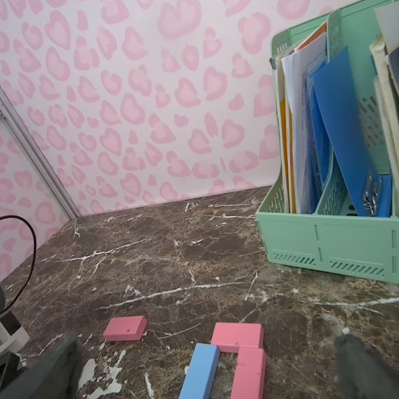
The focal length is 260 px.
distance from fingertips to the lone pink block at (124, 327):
0.340 m
